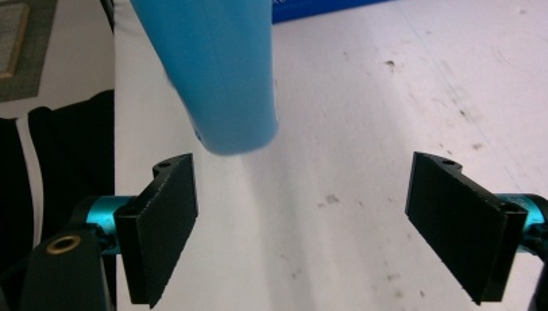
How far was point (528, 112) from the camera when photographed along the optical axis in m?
0.24

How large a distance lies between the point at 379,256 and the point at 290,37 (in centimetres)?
21.4

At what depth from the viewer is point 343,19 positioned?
0.30 m

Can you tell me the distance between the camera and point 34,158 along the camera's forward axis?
1.110ft

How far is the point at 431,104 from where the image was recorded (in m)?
0.25

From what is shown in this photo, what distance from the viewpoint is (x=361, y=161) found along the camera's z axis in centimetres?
23.3

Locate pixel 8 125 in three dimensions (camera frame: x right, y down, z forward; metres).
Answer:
(-0.330, -0.038, 0.359)

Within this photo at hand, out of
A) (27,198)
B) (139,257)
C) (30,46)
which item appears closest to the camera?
(139,257)

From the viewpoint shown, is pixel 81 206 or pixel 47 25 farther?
pixel 47 25

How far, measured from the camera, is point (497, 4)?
29.8 centimetres

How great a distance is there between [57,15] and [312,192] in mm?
1685

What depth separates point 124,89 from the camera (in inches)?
10.71

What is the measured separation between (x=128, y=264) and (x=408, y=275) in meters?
0.19

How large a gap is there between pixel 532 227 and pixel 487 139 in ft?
0.67

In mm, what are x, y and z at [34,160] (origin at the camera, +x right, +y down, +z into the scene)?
(-281, 6, 338)

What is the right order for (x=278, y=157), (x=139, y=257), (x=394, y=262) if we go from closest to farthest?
(x=139, y=257) → (x=394, y=262) → (x=278, y=157)

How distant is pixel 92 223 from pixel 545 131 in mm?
314

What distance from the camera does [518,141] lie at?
9.25 inches

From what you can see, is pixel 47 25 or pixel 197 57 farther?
pixel 47 25

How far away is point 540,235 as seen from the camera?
6.5cm

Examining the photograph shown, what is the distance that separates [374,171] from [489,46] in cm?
17.6

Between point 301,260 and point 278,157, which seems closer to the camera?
point 301,260

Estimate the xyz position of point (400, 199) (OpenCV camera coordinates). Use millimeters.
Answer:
(94, 33, 220)
